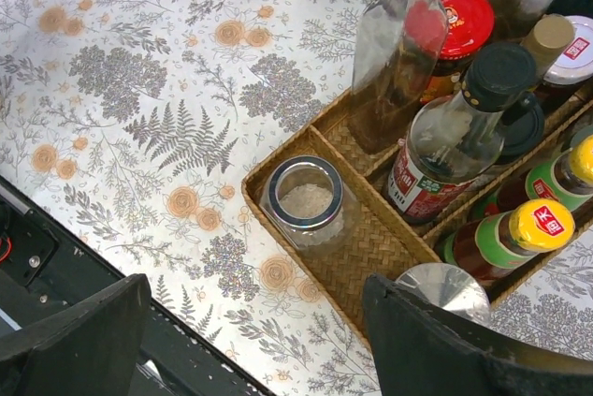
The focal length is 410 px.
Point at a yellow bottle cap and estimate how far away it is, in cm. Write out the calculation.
Pixel: (542, 220)
Edges: (534, 200), (549, 250)
Apparent size = √((549 − 534)² + (250 − 200)²) = 52 px
Actual size ≈ 3.2 cm
Distance = focal length × actual size ÷ apparent size = 410 × 3.2 ÷ 52 = 25.2 cm
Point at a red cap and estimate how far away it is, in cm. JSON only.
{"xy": [465, 35], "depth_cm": 33.5}
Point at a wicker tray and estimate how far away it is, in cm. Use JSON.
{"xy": [390, 245], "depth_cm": 44.3}
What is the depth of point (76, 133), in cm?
54.8
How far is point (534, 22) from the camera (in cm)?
37.3
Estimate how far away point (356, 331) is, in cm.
37.4
